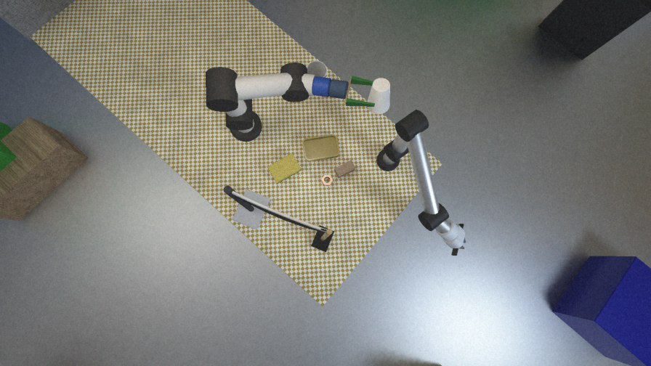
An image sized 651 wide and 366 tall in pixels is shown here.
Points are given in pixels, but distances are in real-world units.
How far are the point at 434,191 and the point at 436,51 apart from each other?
1.433 metres

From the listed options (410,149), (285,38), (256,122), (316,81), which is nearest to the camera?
(410,149)

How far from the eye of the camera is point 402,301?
190.0 cm

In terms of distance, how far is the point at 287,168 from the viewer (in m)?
1.355

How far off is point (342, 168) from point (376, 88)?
33.9 cm

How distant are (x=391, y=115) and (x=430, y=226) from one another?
111.6cm

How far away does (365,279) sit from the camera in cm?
191.3

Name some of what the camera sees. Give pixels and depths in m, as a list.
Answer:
- box (344, 169): 1.359 m
- sponge (284, 168): 1.354 m
- tray (320, 147): 1.407 m
- cup (380, 96): 1.170 m

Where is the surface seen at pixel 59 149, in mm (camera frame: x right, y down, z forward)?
(-1322, -164, 1755)

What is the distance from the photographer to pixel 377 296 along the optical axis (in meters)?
1.899

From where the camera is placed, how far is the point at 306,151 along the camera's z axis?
1.401 meters

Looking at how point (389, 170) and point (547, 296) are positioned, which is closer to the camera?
point (389, 170)

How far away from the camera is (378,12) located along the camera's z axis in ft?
7.368

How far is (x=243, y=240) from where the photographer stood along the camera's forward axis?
1.921 metres

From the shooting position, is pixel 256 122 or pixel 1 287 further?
pixel 1 287

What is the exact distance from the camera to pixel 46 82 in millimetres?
2043

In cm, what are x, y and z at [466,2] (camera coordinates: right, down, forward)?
(91.7, -117.2, 229.4)

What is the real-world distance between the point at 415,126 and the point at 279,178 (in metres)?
0.561
